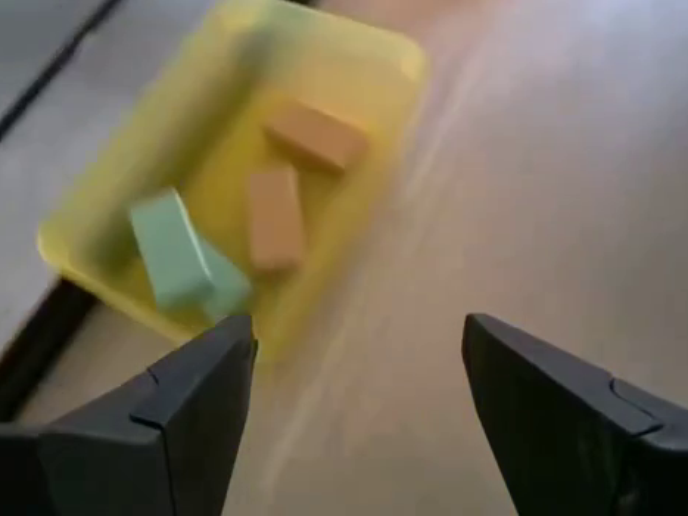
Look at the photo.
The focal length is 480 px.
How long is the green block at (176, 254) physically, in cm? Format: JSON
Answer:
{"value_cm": 4.4}
